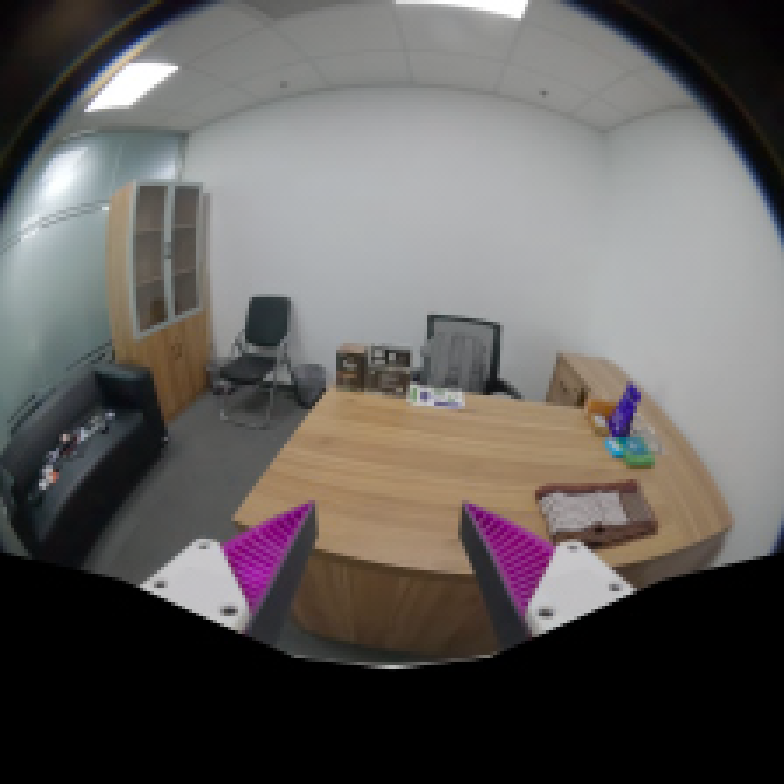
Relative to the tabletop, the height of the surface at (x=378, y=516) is 0 cm.
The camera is 50 cm above the tabletop.
